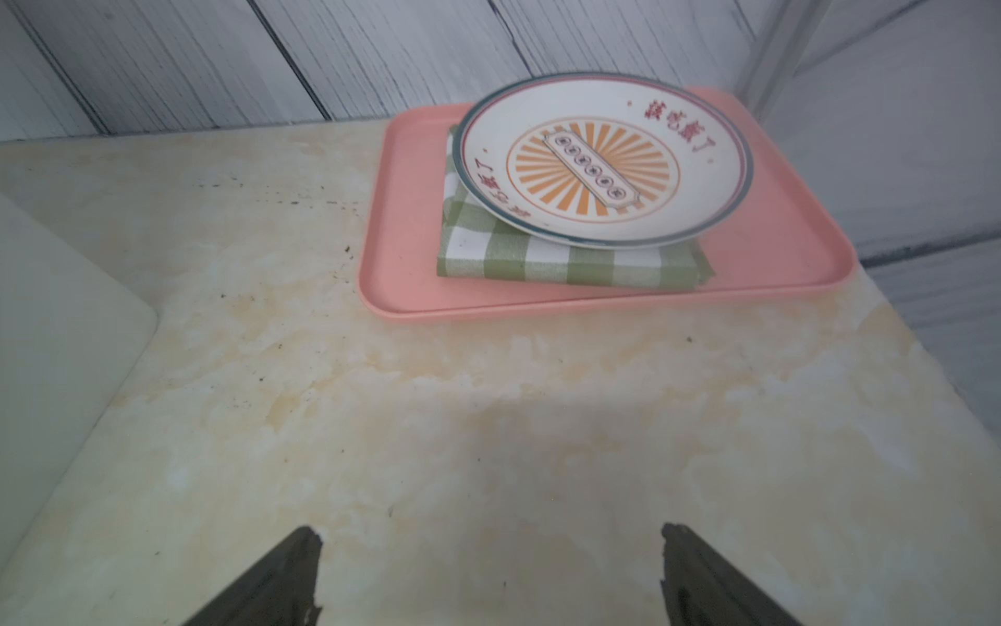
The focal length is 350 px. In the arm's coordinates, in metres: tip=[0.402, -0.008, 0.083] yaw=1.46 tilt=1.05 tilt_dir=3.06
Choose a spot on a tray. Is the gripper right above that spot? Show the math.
Tray: at (400, 227)
Spot straight below the gripper: (504, 547)
Offset right in the picture ≈ -0.073 m
Offset up in the picture ≈ 0.183 m
Picture right, in the arm's axes = (cos(yaw), sin(yaw)) = (cos(1.46), sin(1.46)) = (0.111, 0.994)
Picture up, in the arm's axes = (-sin(yaw), cos(yaw)) = (-0.994, 0.111)
Move = offset right × picture right + offset up × picture up = -0.073 × (0.111, 0.994) + 0.183 × (-0.994, 0.111) = (-0.190, -0.052) m
Target = tip + move = (0.402, -0.008) + (-0.190, -0.052) = (0.212, -0.060) m
Distance to move = √((-0.190)² + (-0.052)²) = 0.197 m
Lined up (within 0.02 m)? 0.197 ≥ 0.02, so no
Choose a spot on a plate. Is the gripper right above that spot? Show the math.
Plate: at (596, 162)
Spot straight below the gripper: (504, 547)
Offset right in the picture ≈ 0.066 m
Offset up in the picture ≈ 0.214 m
Picture right, in the arm's axes = (cos(yaw), sin(yaw)) = (cos(1.46), sin(1.46)) = (0.111, 0.994)
Picture up, in the arm's axes = (-sin(yaw), cos(yaw)) = (-0.994, 0.111)
Move = offset right × picture right + offset up × picture up = 0.066 × (0.111, 0.994) + 0.214 × (-0.994, 0.111) = (-0.205, 0.089) m
Target = tip + move = (0.402, -0.008) + (-0.205, 0.089) = (0.197, 0.081) m
Distance to move = √((-0.205)² + 0.089²) = 0.223 m
Lined up (within 0.02 m)? 0.223 ≥ 0.02, so no
